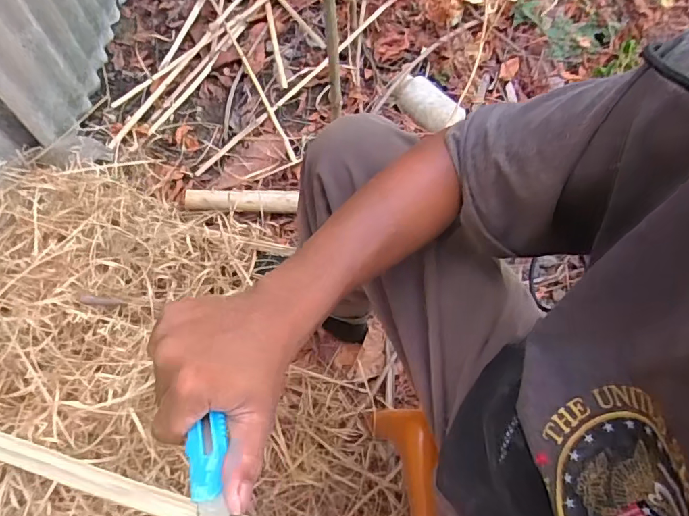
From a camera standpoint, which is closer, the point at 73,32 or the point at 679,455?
the point at 679,455

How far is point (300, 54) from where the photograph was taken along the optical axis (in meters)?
1.169

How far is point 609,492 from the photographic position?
362 millimetres

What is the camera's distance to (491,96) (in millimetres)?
1136

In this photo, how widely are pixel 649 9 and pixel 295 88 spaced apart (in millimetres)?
886

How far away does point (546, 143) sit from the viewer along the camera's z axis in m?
0.341

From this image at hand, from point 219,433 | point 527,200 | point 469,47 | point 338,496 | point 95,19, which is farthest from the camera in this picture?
point 469,47

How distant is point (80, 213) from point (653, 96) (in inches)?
30.94

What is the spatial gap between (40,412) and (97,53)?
31.90 inches

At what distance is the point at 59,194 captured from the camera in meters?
0.803

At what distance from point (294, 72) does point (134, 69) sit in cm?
35.7

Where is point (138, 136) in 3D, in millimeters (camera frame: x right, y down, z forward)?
(-424, -251, 1014)

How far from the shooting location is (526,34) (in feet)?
3.833

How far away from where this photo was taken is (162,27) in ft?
3.834

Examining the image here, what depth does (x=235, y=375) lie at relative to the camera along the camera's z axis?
11.34 inches

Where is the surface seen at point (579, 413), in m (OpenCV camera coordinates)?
(0.179, 0.118, 0.374)

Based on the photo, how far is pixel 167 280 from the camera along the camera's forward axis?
74.9 centimetres

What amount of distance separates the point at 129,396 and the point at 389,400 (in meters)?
0.391

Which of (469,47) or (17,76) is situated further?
(469,47)

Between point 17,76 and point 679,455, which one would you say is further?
point 17,76

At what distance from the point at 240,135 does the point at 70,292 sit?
1.647 ft

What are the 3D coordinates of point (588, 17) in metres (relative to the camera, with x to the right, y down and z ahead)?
(0.596, -0.589, 1.204)

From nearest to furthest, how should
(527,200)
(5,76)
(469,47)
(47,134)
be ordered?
(527,200), (5,76), (47,134), (469,47)
